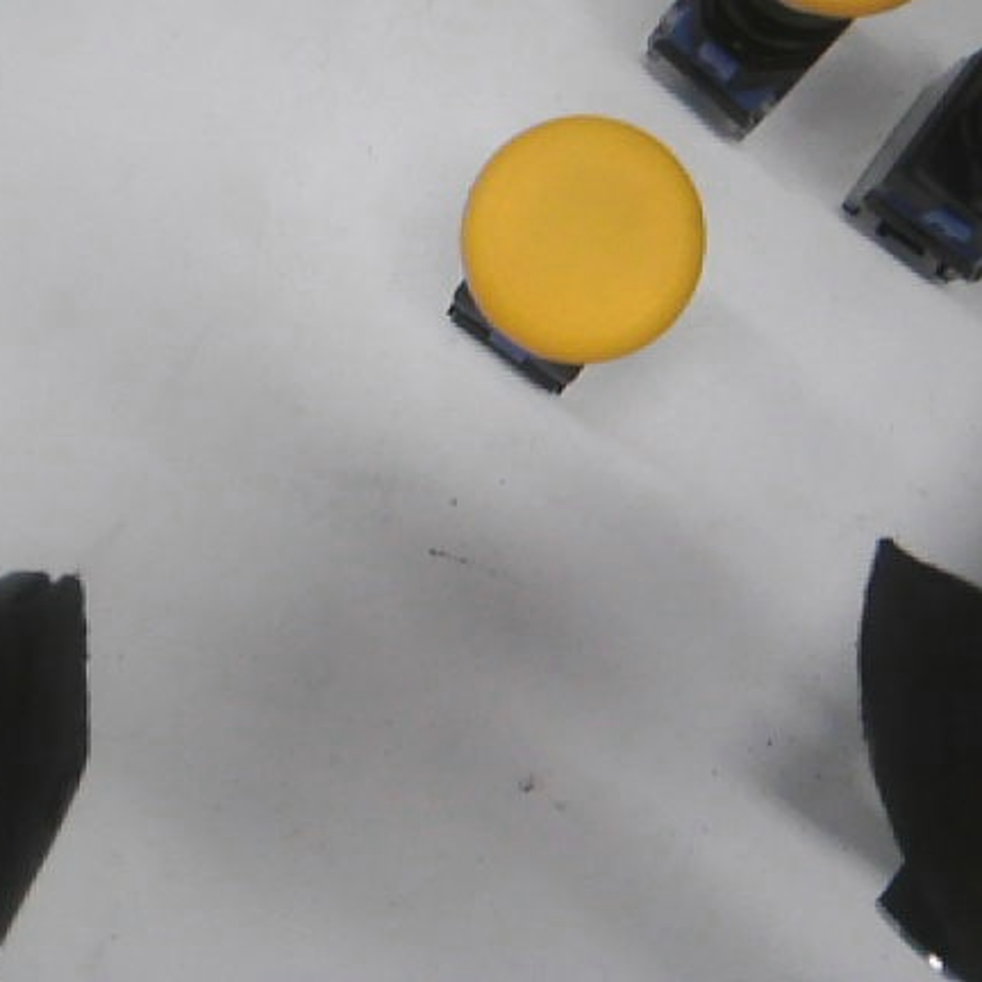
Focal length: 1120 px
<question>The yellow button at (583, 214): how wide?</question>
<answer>4cm</answer>
